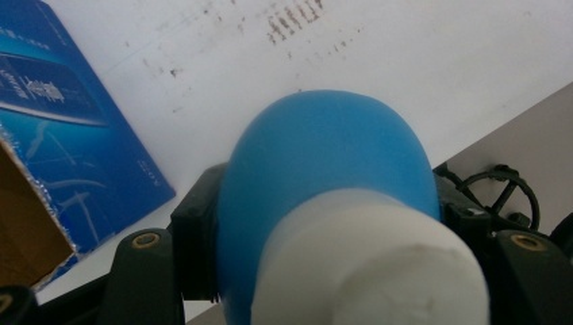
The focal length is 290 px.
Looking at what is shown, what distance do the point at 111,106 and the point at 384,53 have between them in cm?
31.1

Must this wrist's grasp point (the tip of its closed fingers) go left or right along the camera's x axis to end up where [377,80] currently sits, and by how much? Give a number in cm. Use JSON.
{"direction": "right", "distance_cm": 9.7}

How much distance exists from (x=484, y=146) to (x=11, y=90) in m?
1.18

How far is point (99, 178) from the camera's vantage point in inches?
9.10

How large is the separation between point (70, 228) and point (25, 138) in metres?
0.06

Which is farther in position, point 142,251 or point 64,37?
point 64,37

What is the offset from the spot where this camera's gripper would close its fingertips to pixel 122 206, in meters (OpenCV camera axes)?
(-0.145, 0.028, 0.127)

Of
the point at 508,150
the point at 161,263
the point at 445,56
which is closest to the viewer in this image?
the point at 161,263

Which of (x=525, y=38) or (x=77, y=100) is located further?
(x=525, y=38)

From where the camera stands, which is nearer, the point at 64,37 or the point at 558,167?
the point at 64,37

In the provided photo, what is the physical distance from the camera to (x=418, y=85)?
34.6 cm

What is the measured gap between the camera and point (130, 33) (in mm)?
322

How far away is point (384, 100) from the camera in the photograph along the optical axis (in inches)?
13.63

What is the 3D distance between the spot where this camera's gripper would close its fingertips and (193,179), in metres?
0.26

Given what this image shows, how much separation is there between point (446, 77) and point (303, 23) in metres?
0.18

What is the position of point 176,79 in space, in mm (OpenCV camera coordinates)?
(-125, -94, 330)

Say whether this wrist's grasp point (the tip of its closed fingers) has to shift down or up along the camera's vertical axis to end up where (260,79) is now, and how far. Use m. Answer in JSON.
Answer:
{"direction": "up", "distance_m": 0.103}

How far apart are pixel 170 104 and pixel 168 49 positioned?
0.200 feet

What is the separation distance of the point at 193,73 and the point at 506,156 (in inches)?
43.29

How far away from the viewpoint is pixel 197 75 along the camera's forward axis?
13.03 inches

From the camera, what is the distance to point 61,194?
186 millimetres

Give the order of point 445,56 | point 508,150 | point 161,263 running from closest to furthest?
point 161,263, point 445,56, point 508,150

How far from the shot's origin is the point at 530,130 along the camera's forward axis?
0.99 metres

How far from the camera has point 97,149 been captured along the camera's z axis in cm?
25.1

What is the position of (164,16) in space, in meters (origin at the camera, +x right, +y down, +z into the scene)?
(-0.135, -0.161, 0.322)

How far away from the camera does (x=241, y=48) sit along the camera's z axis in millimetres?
330

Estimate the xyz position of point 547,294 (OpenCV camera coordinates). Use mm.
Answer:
(49, 25, 55)
